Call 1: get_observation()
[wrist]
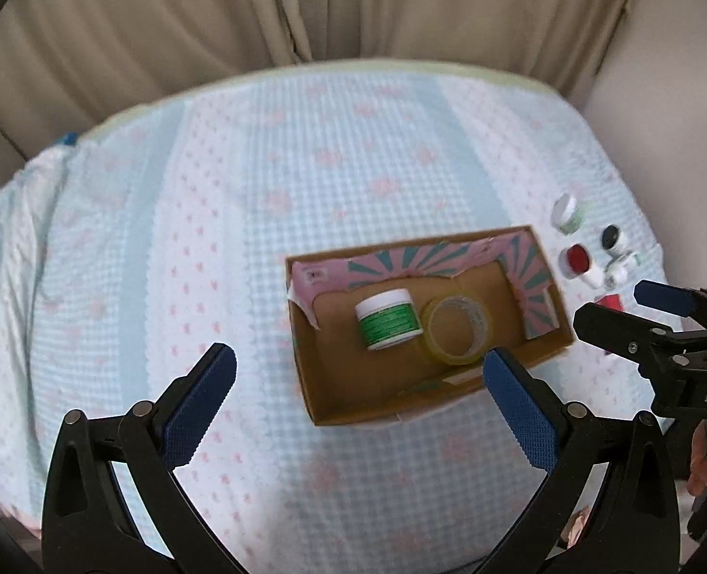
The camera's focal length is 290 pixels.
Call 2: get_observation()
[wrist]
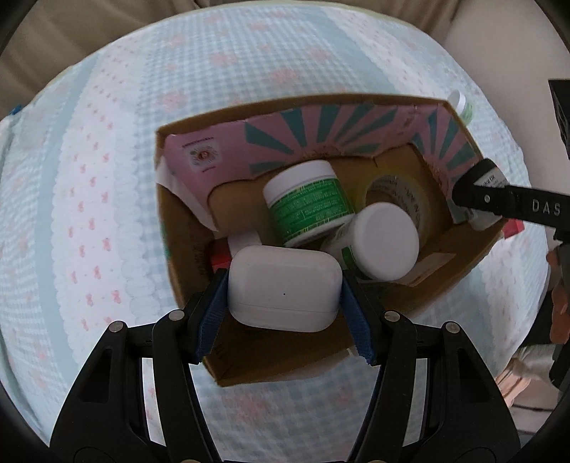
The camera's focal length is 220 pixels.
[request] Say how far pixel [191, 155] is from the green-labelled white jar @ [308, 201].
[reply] 10.0 cm
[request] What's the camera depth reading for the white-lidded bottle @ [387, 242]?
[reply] 12.4 cm
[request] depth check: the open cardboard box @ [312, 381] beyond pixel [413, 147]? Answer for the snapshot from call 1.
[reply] nope
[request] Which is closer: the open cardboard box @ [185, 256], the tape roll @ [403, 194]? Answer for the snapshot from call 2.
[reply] the open cardboard box
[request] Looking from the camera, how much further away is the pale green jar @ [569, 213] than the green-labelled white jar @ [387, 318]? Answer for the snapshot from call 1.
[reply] 7.3 cm
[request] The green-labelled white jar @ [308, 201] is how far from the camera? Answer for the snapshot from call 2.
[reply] 17.0 cm
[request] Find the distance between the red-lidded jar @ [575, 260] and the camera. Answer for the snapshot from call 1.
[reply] 37.8 cm
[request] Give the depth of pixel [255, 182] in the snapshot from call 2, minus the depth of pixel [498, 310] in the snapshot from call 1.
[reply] -15.7 cm
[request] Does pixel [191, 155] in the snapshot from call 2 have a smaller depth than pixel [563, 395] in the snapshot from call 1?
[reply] yep
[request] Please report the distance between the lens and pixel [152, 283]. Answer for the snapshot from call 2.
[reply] 18.5 cm
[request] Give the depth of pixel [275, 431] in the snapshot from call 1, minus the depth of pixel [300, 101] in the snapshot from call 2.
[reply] 17.5 cm
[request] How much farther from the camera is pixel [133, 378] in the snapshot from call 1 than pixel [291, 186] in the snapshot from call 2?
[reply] 14.8 cm
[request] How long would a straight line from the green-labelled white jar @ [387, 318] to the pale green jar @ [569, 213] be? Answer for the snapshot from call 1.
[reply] 37.5 cm
